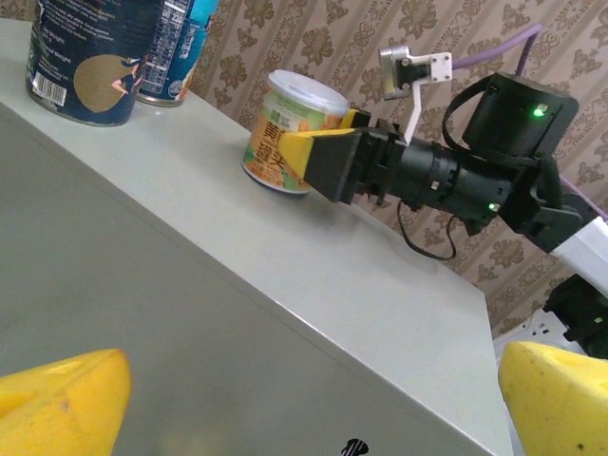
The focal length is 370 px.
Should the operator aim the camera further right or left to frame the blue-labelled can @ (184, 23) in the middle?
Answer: left
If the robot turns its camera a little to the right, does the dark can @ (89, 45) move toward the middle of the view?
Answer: no
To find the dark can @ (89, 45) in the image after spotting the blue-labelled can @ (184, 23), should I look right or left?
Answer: left
